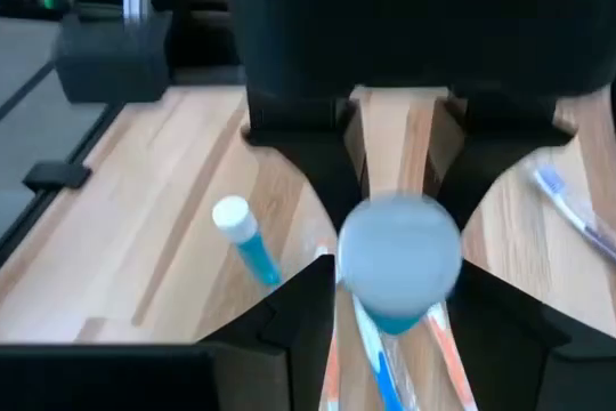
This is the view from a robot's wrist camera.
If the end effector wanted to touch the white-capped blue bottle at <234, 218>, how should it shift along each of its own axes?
Left: 8.5 centimeters, down: 3.1 centimeters, forward: 11.3 centimeters
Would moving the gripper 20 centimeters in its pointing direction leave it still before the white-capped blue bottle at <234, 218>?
No
